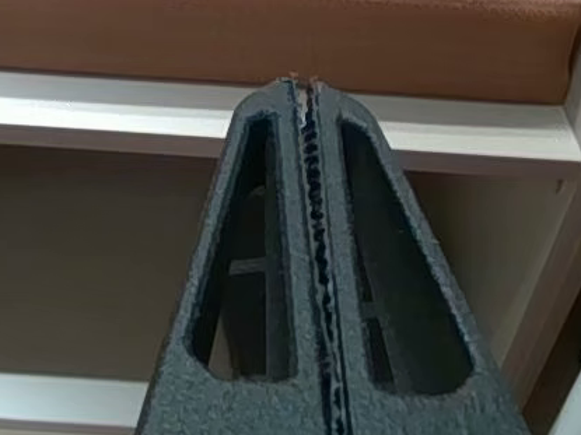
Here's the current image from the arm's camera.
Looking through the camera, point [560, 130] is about 25 in away.
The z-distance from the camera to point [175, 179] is 42 in.
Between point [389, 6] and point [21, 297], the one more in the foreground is point [389, 6].
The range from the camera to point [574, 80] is 25 in.
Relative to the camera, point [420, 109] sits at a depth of 25 in.
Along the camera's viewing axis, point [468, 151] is 24 in out.
